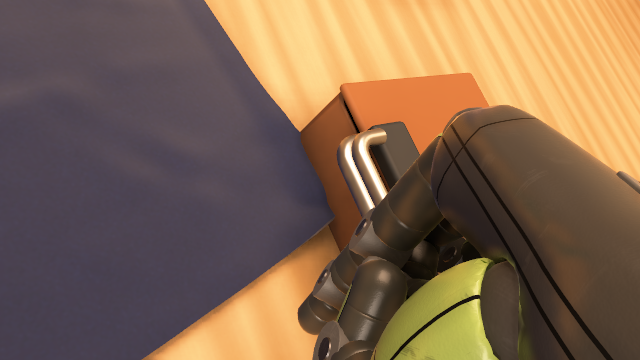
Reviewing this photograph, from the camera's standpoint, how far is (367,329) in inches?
5.78

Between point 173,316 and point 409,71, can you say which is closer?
point 173,316

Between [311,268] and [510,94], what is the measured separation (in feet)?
1.074

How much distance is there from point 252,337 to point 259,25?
0.225 m

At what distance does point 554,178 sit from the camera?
0.100m

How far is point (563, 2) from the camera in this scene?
0.726 m

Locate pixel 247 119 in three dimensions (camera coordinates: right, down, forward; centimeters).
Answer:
(-4.7, -3.9, 34.4)

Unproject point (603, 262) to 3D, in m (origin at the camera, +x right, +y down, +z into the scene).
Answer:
(0.042, 0.012, 0.078)

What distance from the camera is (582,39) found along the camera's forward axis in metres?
0.705

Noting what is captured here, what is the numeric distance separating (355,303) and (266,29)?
291mm

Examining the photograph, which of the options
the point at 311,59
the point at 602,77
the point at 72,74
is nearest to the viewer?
the point at 72,74

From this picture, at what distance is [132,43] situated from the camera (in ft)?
1.058

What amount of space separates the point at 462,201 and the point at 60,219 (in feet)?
0.690

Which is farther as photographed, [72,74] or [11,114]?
[72,74]

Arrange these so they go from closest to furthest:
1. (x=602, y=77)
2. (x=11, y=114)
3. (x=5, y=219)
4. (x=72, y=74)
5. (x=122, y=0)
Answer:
(x=5, y=219), (x=11, y=114), (x=72, y=74), (x=122, y=0), (x=602, y=77)

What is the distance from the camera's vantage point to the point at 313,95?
1.284 feet

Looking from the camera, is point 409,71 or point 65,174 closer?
point 65,174

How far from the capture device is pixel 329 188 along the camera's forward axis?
1.099ft

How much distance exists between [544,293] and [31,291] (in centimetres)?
22.7

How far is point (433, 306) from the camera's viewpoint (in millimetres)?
100

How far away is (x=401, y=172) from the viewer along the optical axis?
265mm

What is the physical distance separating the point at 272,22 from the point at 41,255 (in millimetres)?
238

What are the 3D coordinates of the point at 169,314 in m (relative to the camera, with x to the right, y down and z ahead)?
(-0.074, 0.066, 0.264)
